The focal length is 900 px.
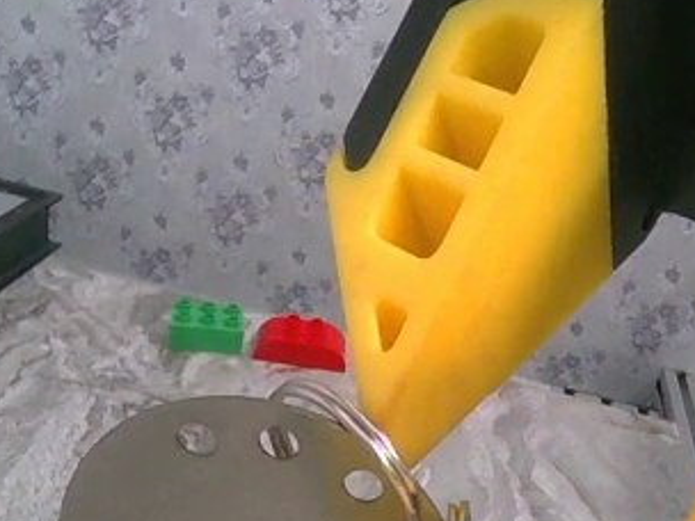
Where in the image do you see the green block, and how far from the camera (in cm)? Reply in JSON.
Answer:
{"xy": [211, 323], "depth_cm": 60.8}

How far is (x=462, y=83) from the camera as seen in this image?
0.118 meters

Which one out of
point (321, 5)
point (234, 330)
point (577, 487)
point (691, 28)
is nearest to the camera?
point (691, 28)

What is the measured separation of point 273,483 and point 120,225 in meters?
0.680

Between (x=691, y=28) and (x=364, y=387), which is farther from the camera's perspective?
(x=691, y=28)

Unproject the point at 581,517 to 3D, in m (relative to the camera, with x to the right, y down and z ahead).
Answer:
(0.140, 0.153, 0.517)

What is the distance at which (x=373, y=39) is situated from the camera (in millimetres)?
661

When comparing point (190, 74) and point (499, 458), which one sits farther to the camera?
point (190, 74)

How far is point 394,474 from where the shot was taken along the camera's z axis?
0.103 m

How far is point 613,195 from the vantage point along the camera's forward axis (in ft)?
0.465

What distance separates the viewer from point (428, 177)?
11.6cm

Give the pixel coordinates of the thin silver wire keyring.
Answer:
[350,419]

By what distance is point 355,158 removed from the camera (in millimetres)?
122

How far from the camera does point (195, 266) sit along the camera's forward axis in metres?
0.757

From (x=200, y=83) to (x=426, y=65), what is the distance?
60.0cm

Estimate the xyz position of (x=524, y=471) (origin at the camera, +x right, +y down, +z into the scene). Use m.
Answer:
(0.111, 0.132, 0.548)

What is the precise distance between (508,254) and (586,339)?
0.615 m

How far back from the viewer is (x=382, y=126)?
0.121m

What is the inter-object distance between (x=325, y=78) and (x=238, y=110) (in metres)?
0.073
